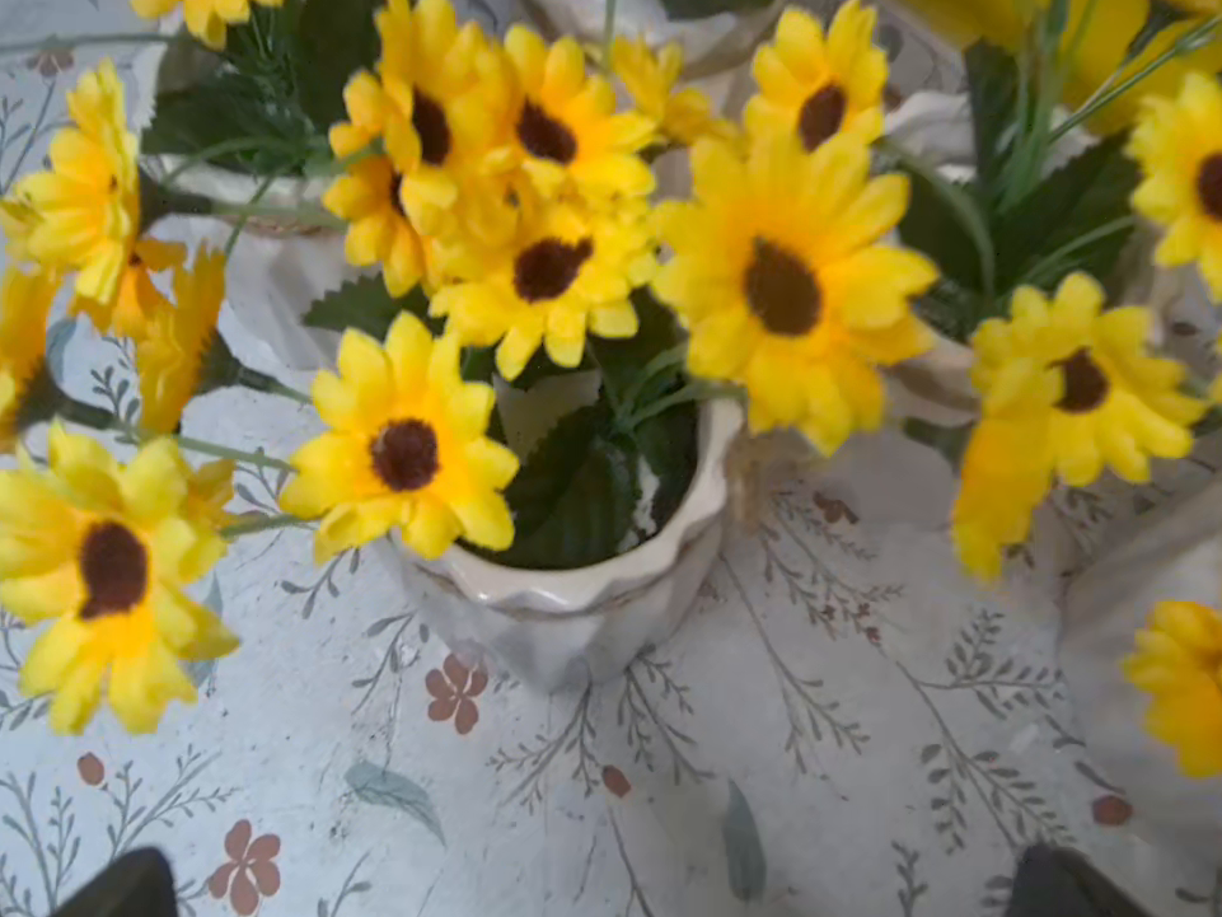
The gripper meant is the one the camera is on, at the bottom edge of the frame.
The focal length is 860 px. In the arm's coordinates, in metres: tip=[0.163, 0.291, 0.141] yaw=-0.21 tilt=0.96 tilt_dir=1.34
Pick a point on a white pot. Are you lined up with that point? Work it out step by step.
White pot: pixel (557, 627)
Where the gripper would land if it went straight down: (597, 909)
Error right in the image ≈ -0.010 m
Error up in the image ≈ 0.047 m
Image right, in the arm's axes = (cos(yaw), sin(yaw)) = (cos(-0.21), sin(-0.21)) = (0.978, -0.208)
Image up, in the arm's axes = (-sin(yaw), cos(yaw)) = (0.208, 0.978)
Move = error right · image right + error up · image up = -0.010 · (0.978, -0.208) + 0.047 · (0.208, 0.978) = (0.000, 0.048) m
New position = tip + move = (0.163, 0.291) + (0.000, 0.048) = (0.163, 0.339) m
Length of the move = √(0.000² + 0.048²) = 0.048 m
Lined up (within 0.02 m)? 0.048 ≥ 0.02, so no
